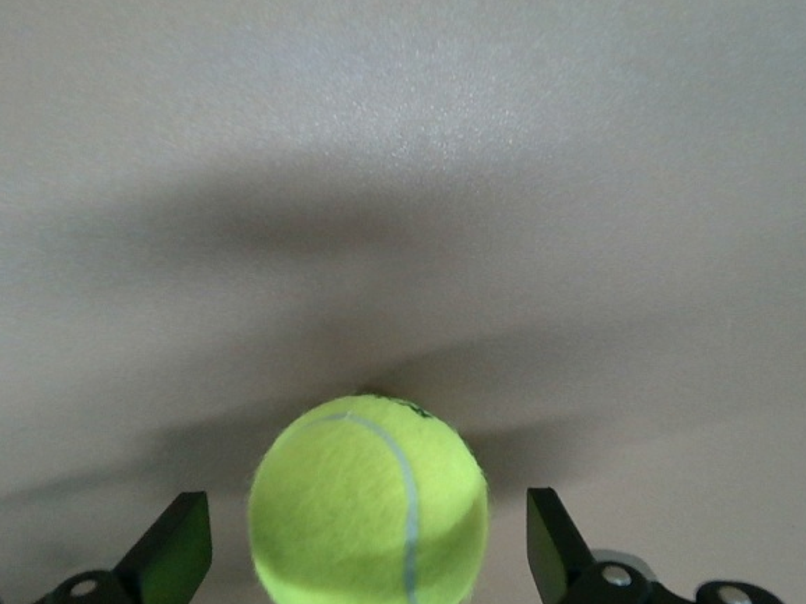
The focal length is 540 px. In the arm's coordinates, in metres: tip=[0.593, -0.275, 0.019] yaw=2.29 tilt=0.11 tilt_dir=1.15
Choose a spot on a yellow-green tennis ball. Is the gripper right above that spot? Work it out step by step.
Yellow-green tennis ball: at (368, 514)
Spot straight below the gripper: (369, 502)
Offset right in the picture: about 0.000 m
Offset up in the picture: about 0.017 m, after correcting for the viewing angle (in raw pixels, the point is below the landing spot)
Picture right, in the arm's axes = (cos(yaw), sin(yaw)) = (cos(2.29), sin(2.29)) = (-0.659, 0.752)
Picture up, in the arm's axes = (-sin(yaw), cos(yaw)) = (-0.752, -0.659)
Move = offset right * picture right + offset up * picture up = 0.000 * (-0.659, 0.752) + 0.017 * (-0.752, -0.659) = (-0.013, -0.011) m
Goal = tip + move = (0.593, -0.275) + (-0.013, -0.011) = (0.580, -0.286) m
Distance to move = sqrt((-0.013)^2 + (-0.011)^2) = 0.017 m
Lined up (within 0.02 m)? 0.017 < 0.02, so yes
